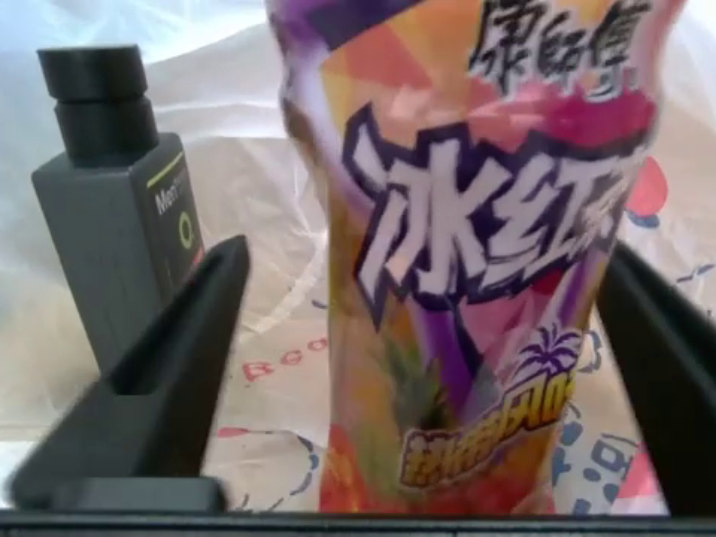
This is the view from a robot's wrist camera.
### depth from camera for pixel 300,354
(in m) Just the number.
0.198

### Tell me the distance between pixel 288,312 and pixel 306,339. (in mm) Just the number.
18

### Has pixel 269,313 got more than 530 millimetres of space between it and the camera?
no

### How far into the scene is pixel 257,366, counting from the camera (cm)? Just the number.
19.6

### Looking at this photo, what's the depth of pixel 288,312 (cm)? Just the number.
21.7

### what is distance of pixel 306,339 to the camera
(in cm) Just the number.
20.4

